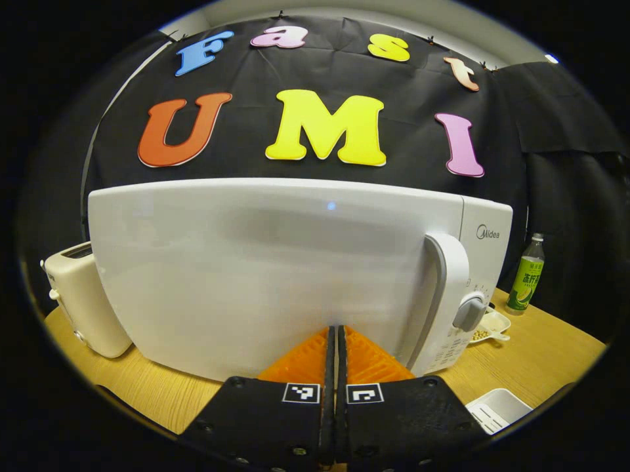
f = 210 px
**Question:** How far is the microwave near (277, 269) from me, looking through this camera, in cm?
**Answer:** 12.2 cm.

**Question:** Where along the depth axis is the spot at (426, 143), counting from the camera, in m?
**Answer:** 0.521 m.

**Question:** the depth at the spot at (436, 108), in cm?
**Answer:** 50.9 cm.

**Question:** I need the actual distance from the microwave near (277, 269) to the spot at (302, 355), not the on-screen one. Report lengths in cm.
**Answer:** 5.9 cm.

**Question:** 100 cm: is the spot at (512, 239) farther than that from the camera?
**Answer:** Nope.

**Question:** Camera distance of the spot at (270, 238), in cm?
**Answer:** 11.7 cm.

